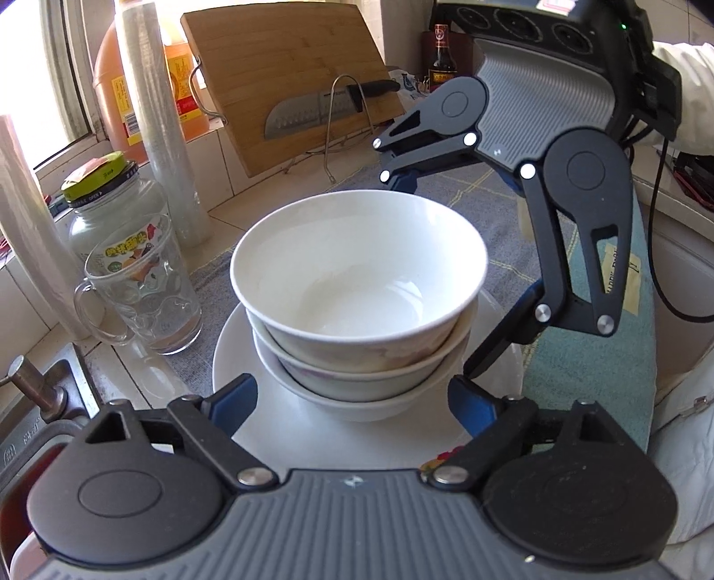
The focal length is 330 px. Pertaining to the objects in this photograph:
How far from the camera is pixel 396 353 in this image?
10.6 cm

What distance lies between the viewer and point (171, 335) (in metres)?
0.237

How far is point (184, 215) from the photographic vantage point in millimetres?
341

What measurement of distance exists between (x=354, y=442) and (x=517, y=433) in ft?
0.403

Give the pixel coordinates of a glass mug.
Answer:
[143,286]

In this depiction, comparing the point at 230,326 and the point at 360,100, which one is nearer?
the point at 230,326

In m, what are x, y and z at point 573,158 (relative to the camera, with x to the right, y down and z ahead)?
(0.092, -0.059, 0.107)

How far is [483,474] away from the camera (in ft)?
0.197

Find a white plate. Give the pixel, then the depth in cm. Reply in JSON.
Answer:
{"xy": [313, 428], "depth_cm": 19.0}

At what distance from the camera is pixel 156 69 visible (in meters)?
0.232

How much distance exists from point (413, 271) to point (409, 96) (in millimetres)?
583

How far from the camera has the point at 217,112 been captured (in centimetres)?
32.3

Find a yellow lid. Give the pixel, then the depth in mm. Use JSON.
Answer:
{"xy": [97, 178], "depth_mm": 210}

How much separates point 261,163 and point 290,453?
1.066 feet

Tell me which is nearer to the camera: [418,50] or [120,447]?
[120,447]

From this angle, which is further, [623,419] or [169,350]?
[169,350]

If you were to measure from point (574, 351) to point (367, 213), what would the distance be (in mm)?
191

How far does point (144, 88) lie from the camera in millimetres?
234

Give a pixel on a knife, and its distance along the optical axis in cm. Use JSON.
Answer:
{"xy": [313, 116], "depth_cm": 40.3}

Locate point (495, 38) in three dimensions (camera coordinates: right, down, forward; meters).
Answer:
(0.067, -0.124, 0.110)

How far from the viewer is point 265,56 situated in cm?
34.4
